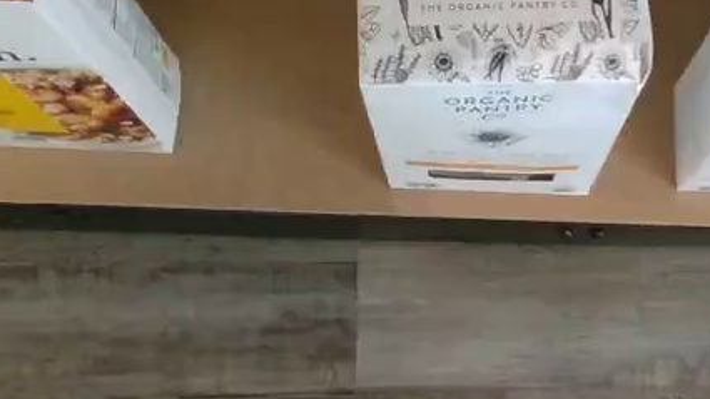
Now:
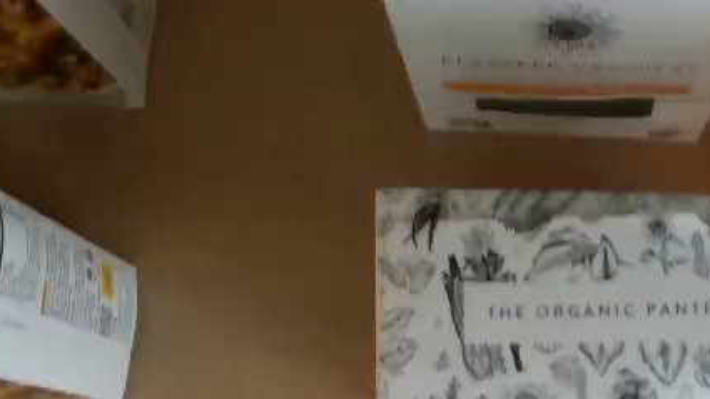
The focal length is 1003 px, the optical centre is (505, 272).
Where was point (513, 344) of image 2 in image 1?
[436, 25]
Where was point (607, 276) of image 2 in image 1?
out of view
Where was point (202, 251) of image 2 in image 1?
[226, 49]
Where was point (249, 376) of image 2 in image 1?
[261, 135]
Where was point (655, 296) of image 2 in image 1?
out of view
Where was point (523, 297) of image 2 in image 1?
out of view
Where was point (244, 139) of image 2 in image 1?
out of view
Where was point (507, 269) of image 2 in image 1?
out of view
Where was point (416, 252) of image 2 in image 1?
out of view
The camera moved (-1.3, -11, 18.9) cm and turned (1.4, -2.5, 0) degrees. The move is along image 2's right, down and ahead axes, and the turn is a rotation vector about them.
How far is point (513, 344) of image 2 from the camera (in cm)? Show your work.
Same point in image 1: (436, 25)
Lens distortion: small
Corrected for the turn = (436, 25) rotated by (-1.4, 2.5, 0) degrees = (480, 51)
Shift in y = 51 - 344 = -293 px
Pixels from centre = 51 - 272 = -221 px
Depth = (focal length * move down - pixels from centre * move ahead) / shift = (1003 * (-11) - (-221) * 18.9) / (-293) = (-11033 - (-4176.9)) / (-293) = -6856.1 / (-293) = 23.4 cm
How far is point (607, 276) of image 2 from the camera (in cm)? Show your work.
Same point in image 1: out of view, so can't triangulate
Depth by eye ≈ 23.7 cm
